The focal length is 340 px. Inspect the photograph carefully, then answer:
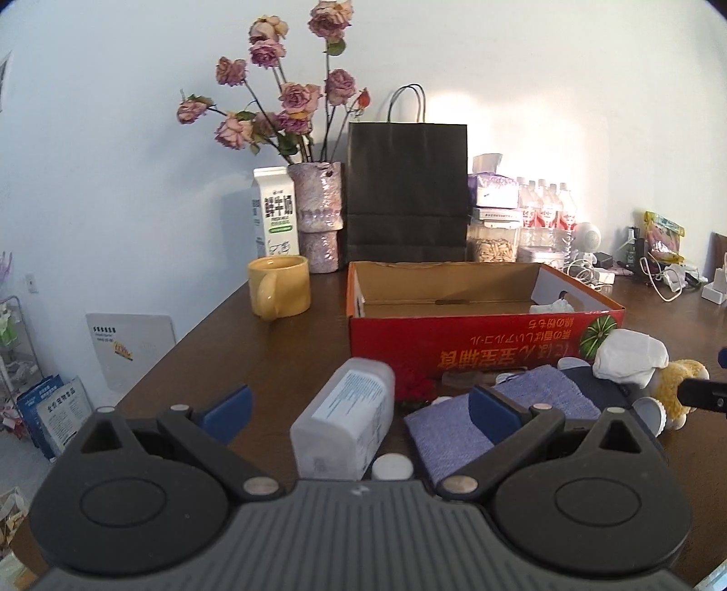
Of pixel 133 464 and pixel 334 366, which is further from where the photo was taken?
pixel 334 366

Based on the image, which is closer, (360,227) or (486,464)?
(486,464)

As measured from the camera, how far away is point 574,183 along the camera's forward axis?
28.60 inches

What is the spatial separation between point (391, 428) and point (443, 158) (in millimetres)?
561

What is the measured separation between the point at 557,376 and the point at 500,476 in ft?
0.764

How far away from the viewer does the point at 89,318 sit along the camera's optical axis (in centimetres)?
93.7

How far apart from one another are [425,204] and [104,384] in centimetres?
132.3

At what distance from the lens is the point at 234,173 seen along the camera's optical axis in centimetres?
77.2

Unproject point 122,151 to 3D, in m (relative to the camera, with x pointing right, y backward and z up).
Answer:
(-0.710, -0.751, 0.453)

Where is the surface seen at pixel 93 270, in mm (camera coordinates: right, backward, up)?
(-903, -881, 111)

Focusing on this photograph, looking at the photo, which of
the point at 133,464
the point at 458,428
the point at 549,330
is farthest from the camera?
the point at 549,330

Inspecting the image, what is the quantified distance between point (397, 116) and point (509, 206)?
330 mm

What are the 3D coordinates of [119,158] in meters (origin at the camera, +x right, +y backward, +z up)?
(-0.724, -0.757, 0.435)

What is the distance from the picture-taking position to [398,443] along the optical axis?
252 mm

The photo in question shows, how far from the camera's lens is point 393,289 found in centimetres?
53.1

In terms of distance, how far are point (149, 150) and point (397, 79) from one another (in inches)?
27.37

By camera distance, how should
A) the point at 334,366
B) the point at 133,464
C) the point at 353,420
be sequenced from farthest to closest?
the point at 334,366 → the point at 353,420 → the point at 133,464

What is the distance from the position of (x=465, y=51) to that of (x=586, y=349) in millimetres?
737

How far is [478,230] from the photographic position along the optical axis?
0.675 m

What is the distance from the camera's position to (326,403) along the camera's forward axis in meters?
0.202

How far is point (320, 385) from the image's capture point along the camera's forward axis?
0.331m

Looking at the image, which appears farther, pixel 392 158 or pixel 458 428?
pixel 392 158

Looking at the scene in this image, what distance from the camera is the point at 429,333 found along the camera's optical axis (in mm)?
311
